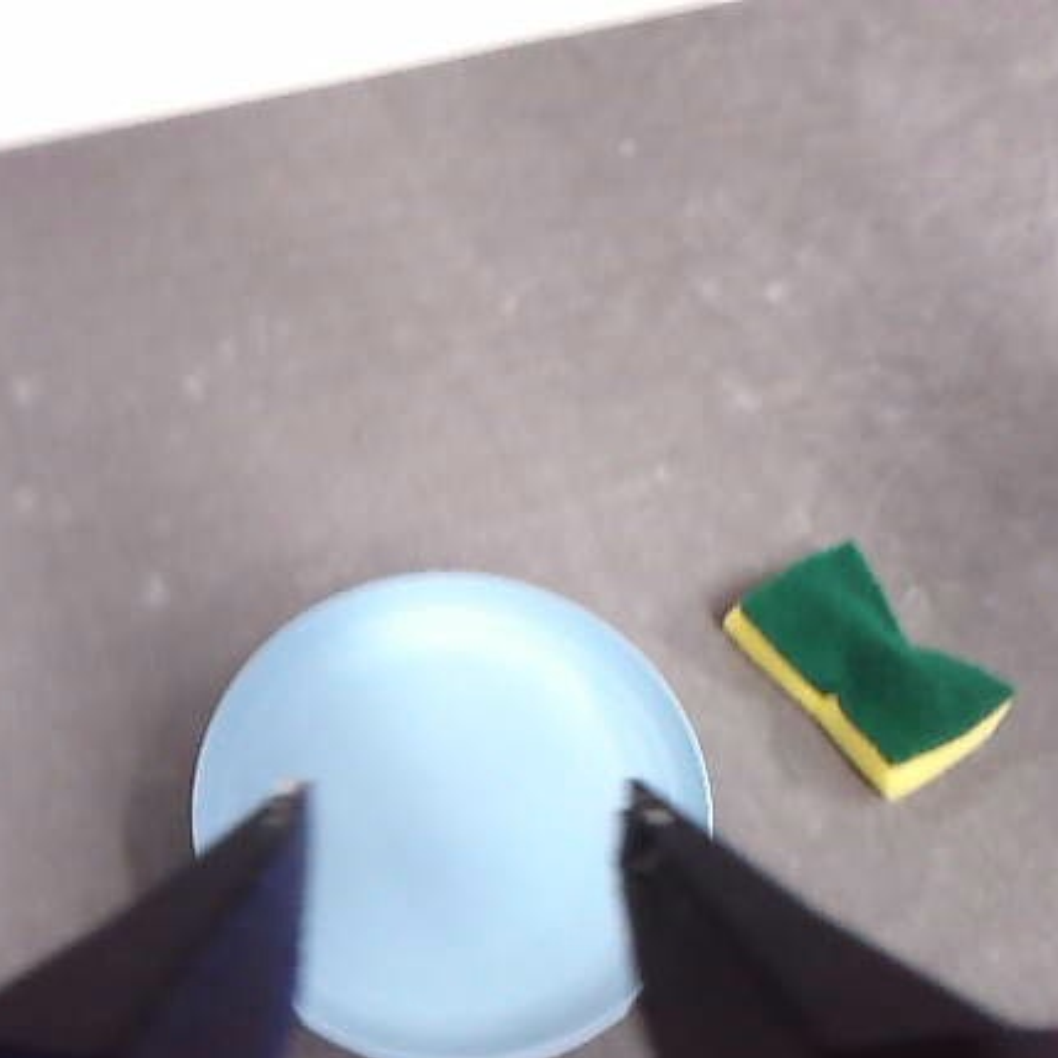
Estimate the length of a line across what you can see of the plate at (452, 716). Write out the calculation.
True size ≈ 20.2 cm
Edge pixels: (340, 1044), (541, 591)
Size in pixels = √((541 − 340)² + (1044 − 591)²) = 496 px
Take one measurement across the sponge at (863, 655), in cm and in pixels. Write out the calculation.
True size ≈ 10.7 cm
Edge pixels: (781, 571), (963, 759)
Size in pixels = √((963 − 781)² + (759 − 571)²) = 262 px
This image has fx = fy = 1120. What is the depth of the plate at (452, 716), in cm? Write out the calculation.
Distance from the camera = focal length × true size ÷ size in pixels = 1120 × 20.2 ÷ 496 = 45.6 cm
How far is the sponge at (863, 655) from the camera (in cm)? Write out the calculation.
Distance from the camera = focal length × true size ÷ size in pixels = 1120 × 10.7 ÷ 262 = 45.7 cm
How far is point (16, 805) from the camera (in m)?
0.45
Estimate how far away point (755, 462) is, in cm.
57.7
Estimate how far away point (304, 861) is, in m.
0.13
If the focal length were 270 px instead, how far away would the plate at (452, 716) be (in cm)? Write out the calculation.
Distance from the camera = focal length × true size ÷ size in pixels = 270 × 20.2 ÷ 496 = 11.0 cm
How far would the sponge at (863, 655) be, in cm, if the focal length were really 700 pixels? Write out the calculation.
Distance from the camera = focal length × true size ÷ size in pixels = 700 × 10.7 ÷ 262 = 28.6 cm
